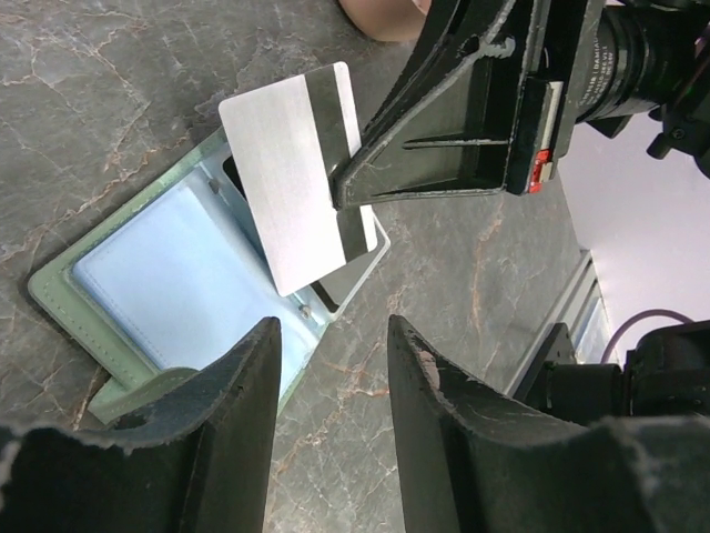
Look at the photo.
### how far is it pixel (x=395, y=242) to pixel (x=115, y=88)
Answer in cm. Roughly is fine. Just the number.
18

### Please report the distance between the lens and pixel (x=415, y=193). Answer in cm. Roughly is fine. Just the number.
21

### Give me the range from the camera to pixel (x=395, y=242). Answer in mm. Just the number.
302

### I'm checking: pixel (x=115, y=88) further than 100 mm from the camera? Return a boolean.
True

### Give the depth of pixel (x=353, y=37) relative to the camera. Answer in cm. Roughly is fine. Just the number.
30

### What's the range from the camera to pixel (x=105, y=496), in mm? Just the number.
43

